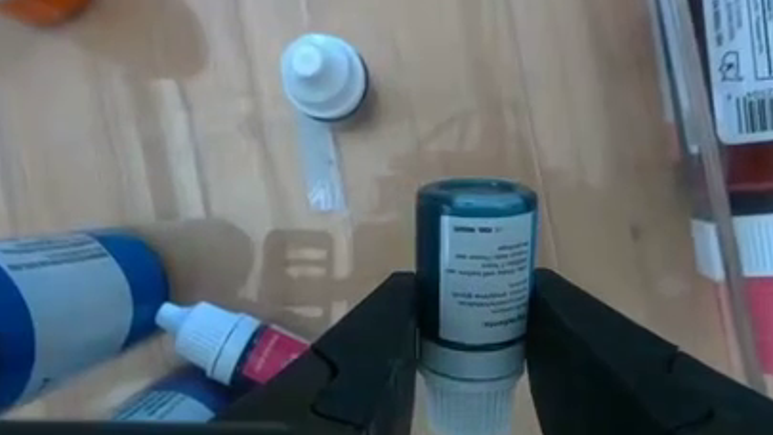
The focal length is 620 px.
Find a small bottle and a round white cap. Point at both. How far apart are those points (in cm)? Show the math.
Small bottle: at (233, 346), depth ≈ 15.5 cm
Round white cap: at (323, 69), depth ≈ 13.8 cm
Difference in the image plane ≈ 7.0 cm
Depth difference = 15.5 - 13.8 = 1.7 cm
Distance = √(difference in the image plane² + depth difference²) = √(7.0² + 1.7²) = 7.2 cm
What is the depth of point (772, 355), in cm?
15.2
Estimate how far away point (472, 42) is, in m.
0.172
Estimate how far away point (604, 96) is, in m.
0.170
